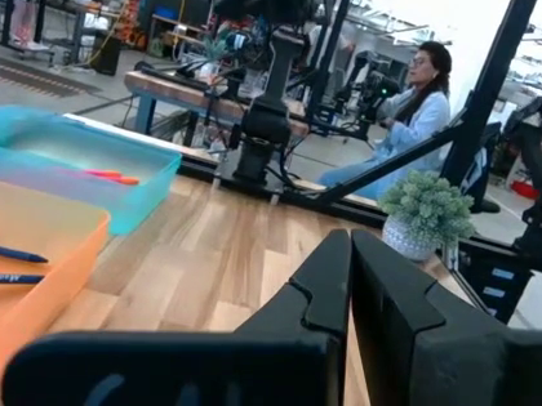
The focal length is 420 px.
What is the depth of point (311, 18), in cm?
55.4
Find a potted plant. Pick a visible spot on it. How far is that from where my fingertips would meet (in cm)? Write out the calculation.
Where the fingertips would meet: pixel (356, 251), depth ~ 11.0 cm
Potted plant: pixel (426, 205), depth ~ 65.4 cm
Forward = object depth - fingertip depth = 65.4 - 11.0 = 54.4 cm
Right of the fingertips ~ 16.0 cm
Down from the fingertips ~ 2.4 cm
Distance = sqrt(forward**2 + right**2 + down**2) = sqrt(54.4**2 + 16.0**2 + 2.4**2) = 56.8 cm
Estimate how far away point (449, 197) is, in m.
0.654
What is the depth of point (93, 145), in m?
0.659
